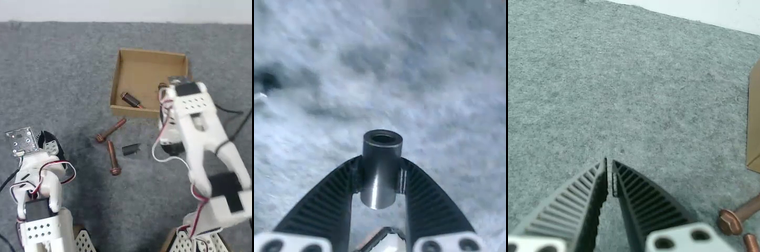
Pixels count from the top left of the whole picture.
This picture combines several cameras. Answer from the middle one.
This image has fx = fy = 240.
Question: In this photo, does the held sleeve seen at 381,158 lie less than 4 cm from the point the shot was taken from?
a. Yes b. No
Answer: b. No

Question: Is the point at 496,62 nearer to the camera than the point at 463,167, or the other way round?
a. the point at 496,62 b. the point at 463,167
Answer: a. the point at 496,62

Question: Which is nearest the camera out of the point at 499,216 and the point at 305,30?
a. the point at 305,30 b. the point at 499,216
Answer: a. the point at 305,30

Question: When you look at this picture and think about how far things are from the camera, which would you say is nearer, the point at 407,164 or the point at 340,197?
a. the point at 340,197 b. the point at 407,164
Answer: a. the point at 340,197

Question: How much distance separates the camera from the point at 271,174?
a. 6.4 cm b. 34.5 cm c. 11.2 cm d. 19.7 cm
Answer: d. 19.7 cm

